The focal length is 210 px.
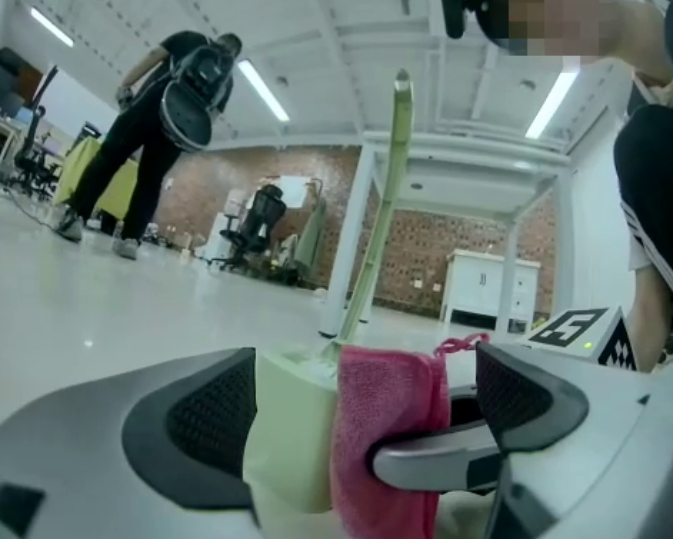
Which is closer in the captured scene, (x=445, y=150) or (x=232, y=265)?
(x=445, y=150)

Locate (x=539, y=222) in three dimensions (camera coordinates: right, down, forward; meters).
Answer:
(2.818, -0.587, 2.185)

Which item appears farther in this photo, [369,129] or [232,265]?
[369,129]

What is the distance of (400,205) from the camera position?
120.5 centimetres

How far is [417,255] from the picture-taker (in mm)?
2734

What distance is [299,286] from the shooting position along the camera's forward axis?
3161 millimetres

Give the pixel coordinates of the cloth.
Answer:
[380,398]

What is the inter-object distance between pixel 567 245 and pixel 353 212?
75.6 centimetres

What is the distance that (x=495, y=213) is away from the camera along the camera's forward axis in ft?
3.006

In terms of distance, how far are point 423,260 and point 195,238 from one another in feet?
12.305

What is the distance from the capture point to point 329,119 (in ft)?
10.772

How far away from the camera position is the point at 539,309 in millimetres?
2082

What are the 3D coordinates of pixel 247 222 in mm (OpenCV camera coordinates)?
(-1042, -528, 2426)

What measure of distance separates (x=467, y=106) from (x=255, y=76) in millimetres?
3021

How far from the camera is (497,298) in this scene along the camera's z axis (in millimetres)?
1952

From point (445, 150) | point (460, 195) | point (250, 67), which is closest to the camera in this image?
point (445, 150)

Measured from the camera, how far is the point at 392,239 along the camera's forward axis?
2.874 metres

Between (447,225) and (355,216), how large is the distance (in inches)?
96.23

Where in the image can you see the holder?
(290, 439)
